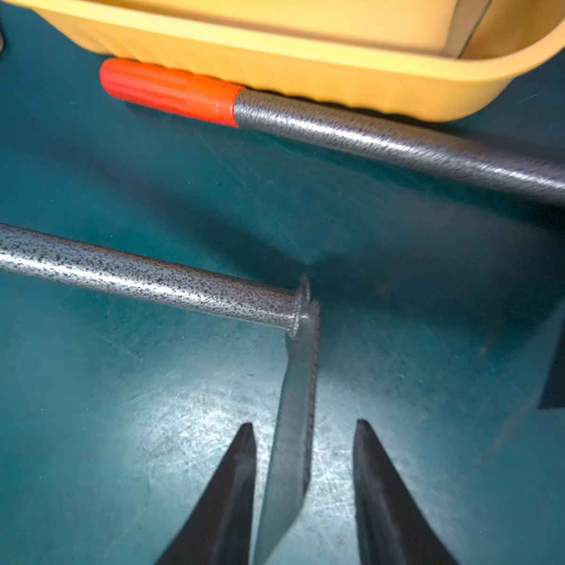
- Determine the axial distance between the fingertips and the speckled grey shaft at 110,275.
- 7.2 centimetres
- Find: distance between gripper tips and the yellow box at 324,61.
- 15.7 centimetres
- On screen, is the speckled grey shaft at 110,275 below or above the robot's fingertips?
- Above
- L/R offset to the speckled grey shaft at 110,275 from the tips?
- Left by 9.4 centimetres
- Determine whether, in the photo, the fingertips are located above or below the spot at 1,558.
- Above
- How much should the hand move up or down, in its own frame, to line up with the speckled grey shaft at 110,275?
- Up by 1.9 centimetres
